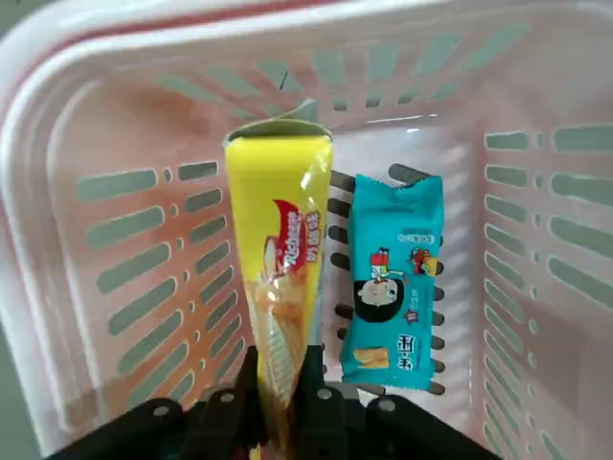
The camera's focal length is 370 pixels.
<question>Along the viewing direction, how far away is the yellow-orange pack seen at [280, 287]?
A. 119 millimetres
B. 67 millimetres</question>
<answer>A.</answer>
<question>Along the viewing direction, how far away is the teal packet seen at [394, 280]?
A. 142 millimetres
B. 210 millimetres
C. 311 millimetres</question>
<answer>B.</answer>
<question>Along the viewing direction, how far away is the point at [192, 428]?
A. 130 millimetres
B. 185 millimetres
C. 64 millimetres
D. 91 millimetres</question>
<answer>D.</answer>
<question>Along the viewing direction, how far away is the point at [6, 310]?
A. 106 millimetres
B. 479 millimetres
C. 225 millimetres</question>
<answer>A.</answer>
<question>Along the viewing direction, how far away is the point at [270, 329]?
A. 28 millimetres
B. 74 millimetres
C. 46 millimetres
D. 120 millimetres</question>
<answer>D.</answer>
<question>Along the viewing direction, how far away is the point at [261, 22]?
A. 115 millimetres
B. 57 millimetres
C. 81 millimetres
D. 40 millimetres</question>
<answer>C.</answer>
